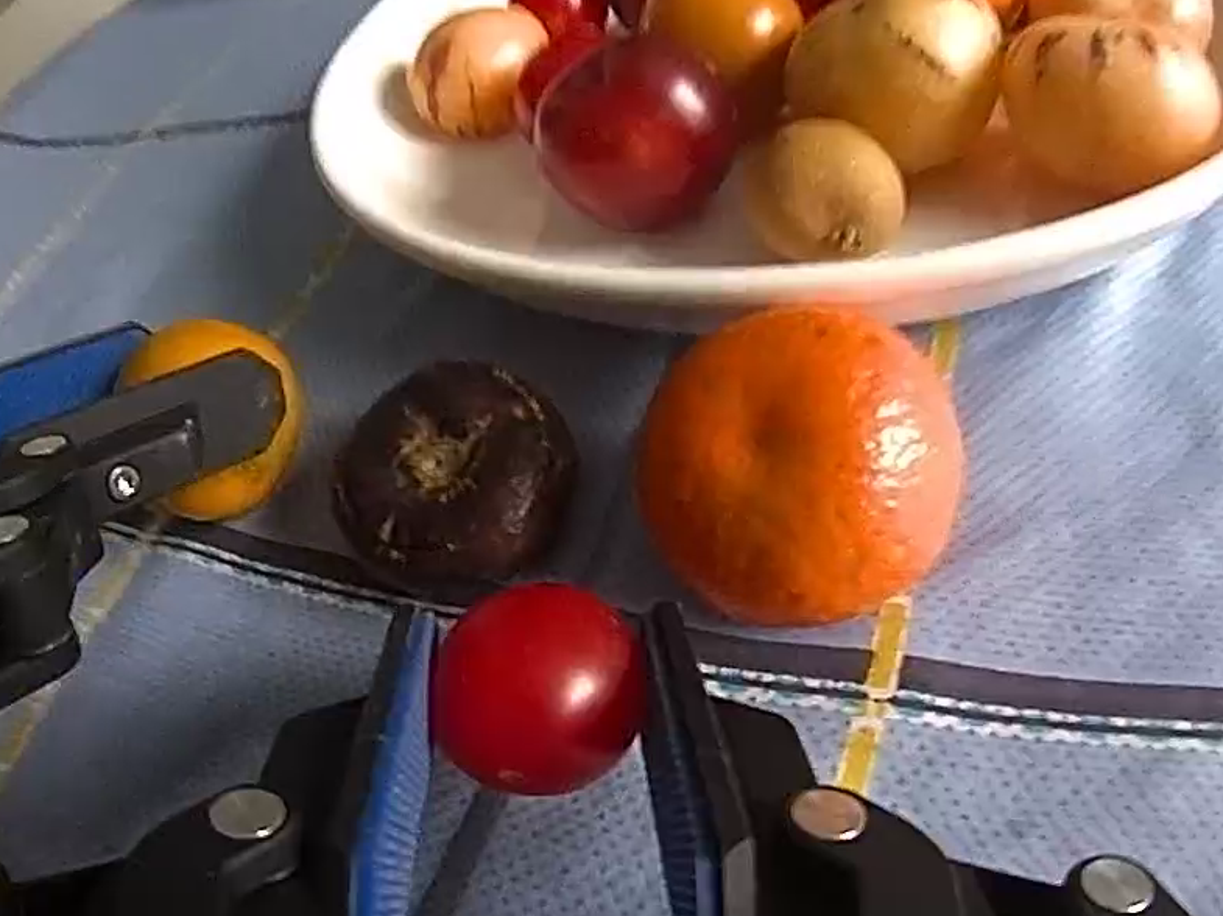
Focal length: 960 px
**Suppose the picture is shown in a mirror. Does the orange seen at (x=801, y=444) then appear on the left?**
yes

**Moving the orange seen at (x=801, y=444) away from the photo's centre by pulling: which side is the puller on, right or left?**
right

**If a spotlight crossed the photo starting at the right edge, would it light the white bowl seen at (x=940, y=262) after or before lighting the centre?**
before

